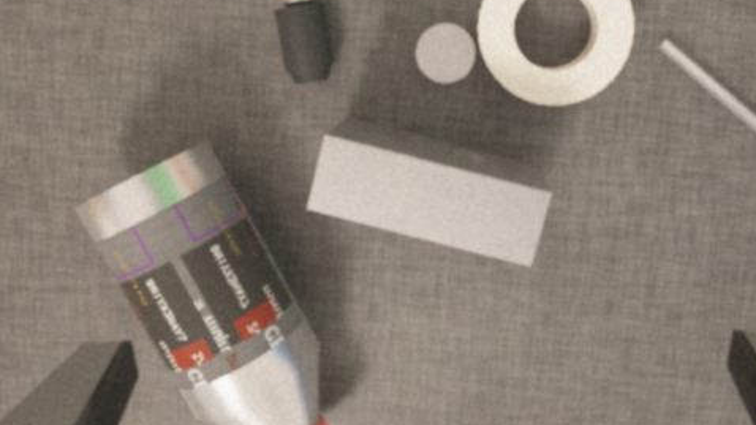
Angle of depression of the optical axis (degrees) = 77
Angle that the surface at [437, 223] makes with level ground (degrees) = 0
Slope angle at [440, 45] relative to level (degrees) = 0
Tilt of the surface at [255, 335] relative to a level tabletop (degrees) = 36
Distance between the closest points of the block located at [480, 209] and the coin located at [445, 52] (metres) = 0.02
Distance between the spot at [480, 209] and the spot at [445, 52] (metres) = 0.08
